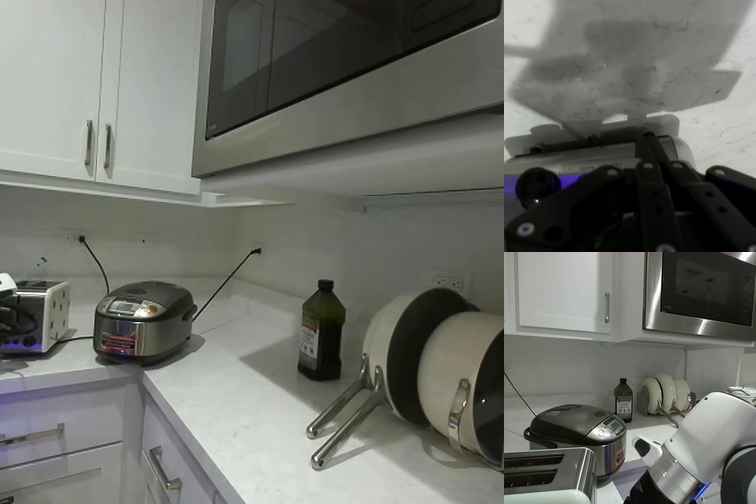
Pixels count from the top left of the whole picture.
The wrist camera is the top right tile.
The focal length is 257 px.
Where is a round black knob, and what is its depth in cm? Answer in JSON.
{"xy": [537, 187], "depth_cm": 16.2}
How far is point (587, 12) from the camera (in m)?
0.131
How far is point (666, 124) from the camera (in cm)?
22.3
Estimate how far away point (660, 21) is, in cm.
13.8
